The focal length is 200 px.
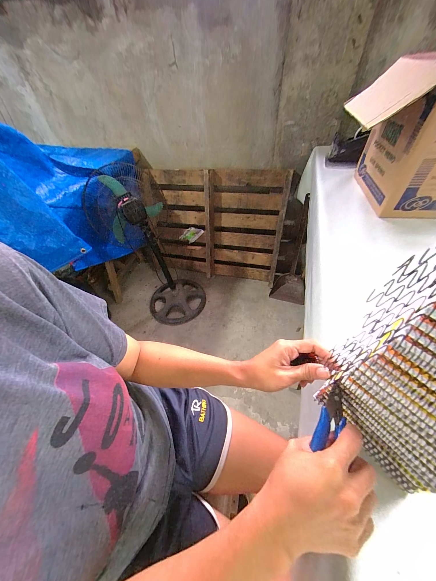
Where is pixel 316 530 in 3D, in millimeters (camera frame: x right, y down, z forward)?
(84, 206, 166)

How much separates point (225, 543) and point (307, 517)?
0.076 meters

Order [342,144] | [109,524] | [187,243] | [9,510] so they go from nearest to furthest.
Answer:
[9,510]
[109,524]
[342,144]
[187,243]

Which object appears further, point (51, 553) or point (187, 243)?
point (187, 243)

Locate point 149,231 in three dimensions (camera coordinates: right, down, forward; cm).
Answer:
(-36.1, -31.2, 108.6)

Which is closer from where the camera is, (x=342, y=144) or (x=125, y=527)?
(x=125, y=527)

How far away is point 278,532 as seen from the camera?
0.168m

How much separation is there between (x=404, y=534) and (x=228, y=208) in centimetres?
140.9

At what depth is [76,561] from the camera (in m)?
0.159

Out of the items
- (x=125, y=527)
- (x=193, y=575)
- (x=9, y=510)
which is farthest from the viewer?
(x=125, y=527)

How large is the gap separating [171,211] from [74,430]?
148.1 centimetres

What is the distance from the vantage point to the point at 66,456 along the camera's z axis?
0.175 meters

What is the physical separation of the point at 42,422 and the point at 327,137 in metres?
1.398

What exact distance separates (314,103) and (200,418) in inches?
52.17

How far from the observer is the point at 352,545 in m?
0.162

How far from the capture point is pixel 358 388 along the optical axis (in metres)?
0.220

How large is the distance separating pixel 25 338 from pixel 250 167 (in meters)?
1.343

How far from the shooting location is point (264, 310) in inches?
54.10

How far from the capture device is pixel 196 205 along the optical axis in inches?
55.47

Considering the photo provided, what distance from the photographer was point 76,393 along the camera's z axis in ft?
0.598

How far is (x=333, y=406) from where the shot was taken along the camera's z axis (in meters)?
0.233

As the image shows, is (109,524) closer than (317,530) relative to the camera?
No

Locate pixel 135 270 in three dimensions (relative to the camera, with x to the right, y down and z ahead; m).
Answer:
(-0.640, -0.150, 1.567)
